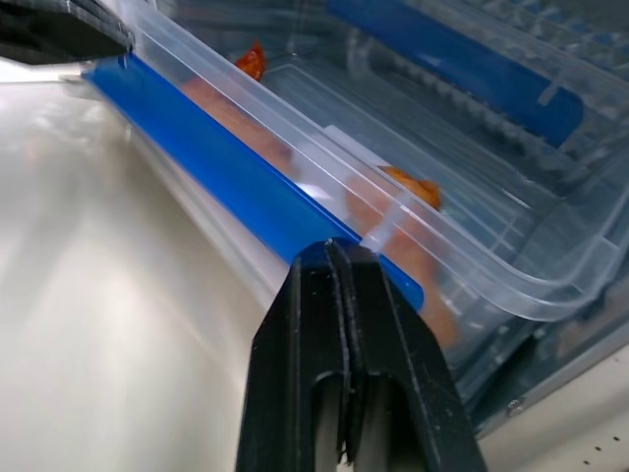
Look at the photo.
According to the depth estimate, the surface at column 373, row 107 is 30.2 cm from the camera.
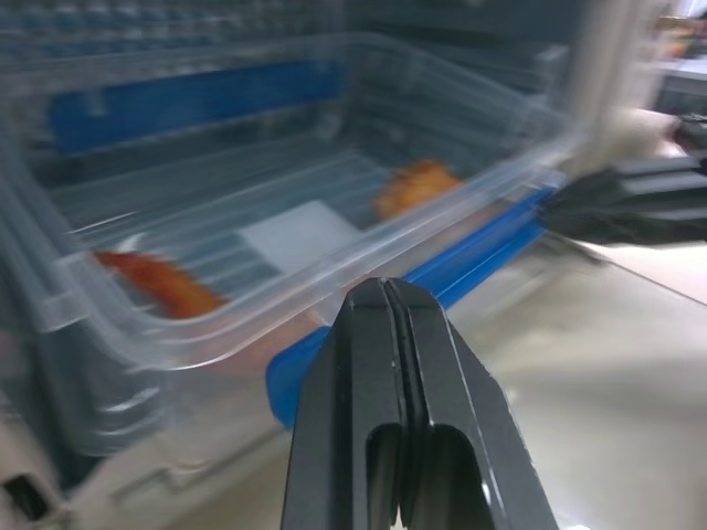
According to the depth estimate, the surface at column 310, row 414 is 6.1 cm from the camera.
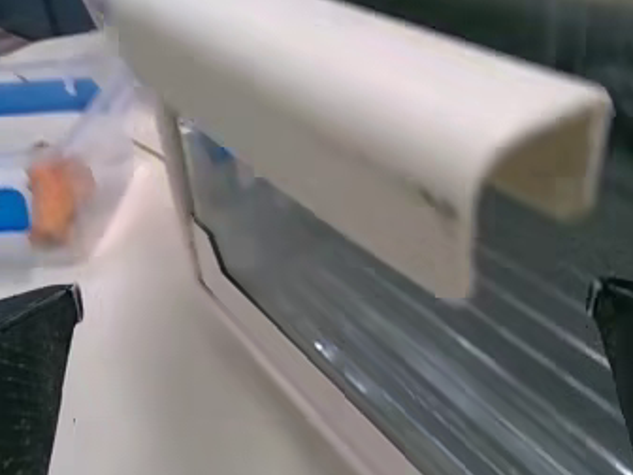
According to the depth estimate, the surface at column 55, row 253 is 39.2 cm from the camera.
